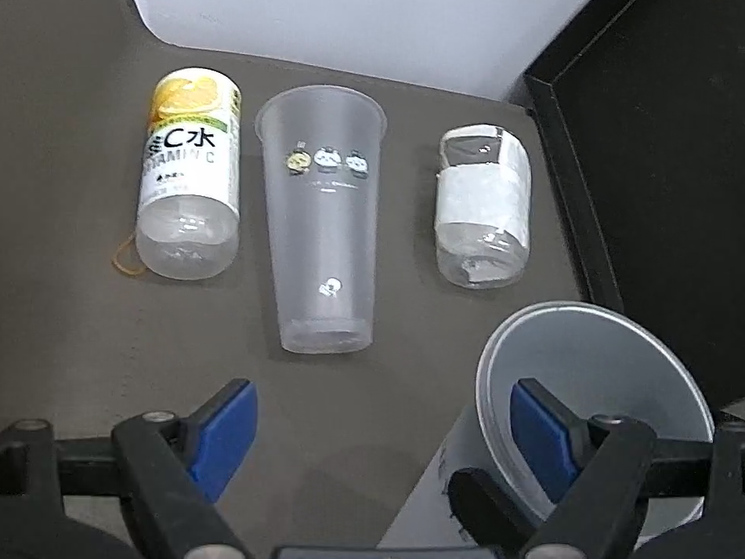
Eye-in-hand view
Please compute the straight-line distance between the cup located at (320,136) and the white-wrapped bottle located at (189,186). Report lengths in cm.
Estimated: 8.1 cm.

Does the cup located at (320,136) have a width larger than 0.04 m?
Yes.

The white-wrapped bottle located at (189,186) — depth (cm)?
Maybe 30.5 cm.

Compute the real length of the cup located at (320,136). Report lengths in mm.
It comes to about 157 mm.

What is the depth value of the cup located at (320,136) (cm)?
33.6 cm or so.

